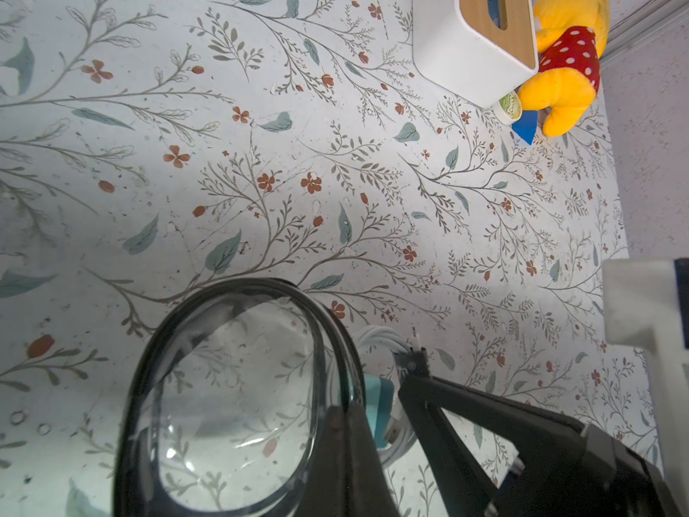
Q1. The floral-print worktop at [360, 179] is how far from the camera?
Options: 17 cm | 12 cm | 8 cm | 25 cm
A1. 25 cm

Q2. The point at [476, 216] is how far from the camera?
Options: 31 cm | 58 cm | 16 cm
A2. 31 cm

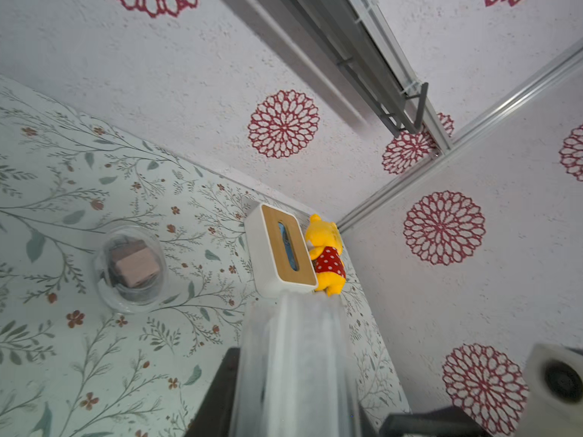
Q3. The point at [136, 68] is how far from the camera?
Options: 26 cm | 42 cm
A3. 42 cm

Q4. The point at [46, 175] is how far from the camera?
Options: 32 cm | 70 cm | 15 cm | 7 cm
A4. 32 cm

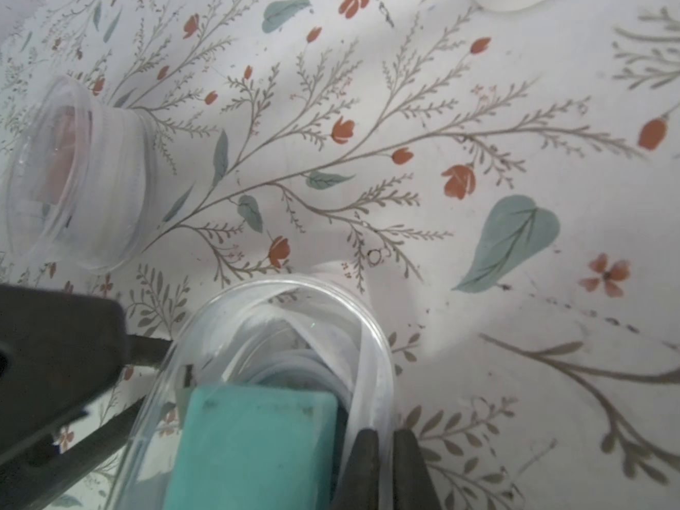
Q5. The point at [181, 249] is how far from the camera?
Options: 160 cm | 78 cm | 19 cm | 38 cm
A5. 19 cm

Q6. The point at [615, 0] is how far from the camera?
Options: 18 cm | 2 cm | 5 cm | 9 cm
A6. 9 cm

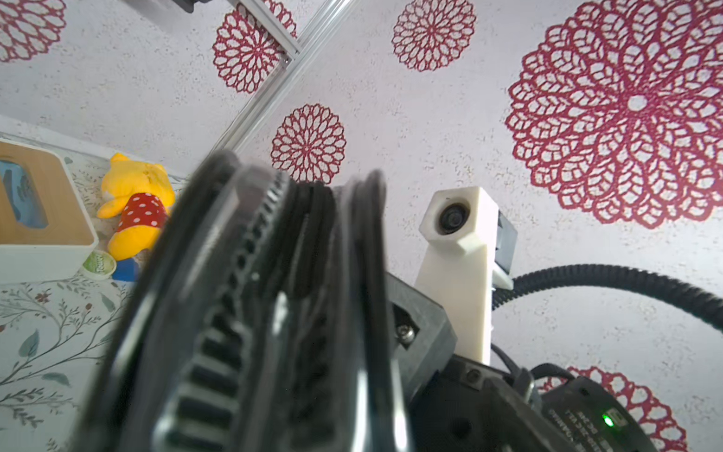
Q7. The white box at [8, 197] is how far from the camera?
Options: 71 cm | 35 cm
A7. 35 cm

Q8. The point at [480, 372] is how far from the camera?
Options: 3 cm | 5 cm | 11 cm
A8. 11 cm

